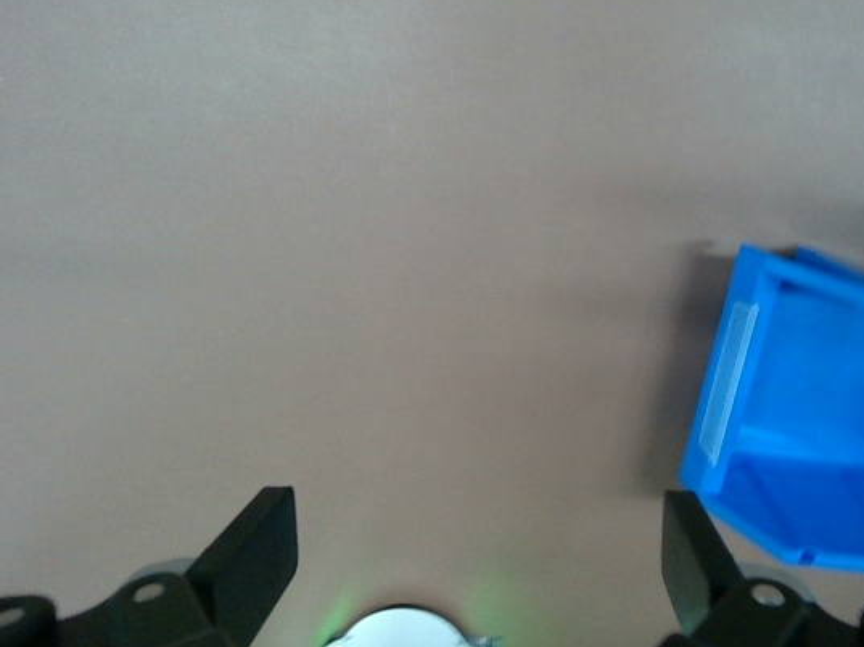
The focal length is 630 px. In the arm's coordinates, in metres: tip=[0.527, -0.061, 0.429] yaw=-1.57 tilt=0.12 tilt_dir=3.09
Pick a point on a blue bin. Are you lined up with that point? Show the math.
Blue bin: pixel (723, 401)
Where the gripper would land: (511, 269)
Offset right in the image ≈ 0.185 m
Offset up in the image ≈ -0.112 m
Image right, in the arm's axes = (cos(yaw), sin(yaw)) = (cos(-1.57), sin(-1.57)) = (0.001, -1.000)
Image up, in the arm's axes = (-sin(yaw), cos(yaw)) = (1.000, 0.001)
Move = offset right · image right + offset up · image up = 0.185 · (0.001, -1.000) + (-0.112) · (1.000, 0.001) = (-0.112, -0.185) m
Goal = tip + move = (0.527, -0.061) + (-0.112, -0.185) = (0.415, -0.246) m
Distance to move = √((-0.112)² + (-0.185)²) = 0.216 m
Lined up (within 0.02 m)? 0.216 ≥ 0.02, so no
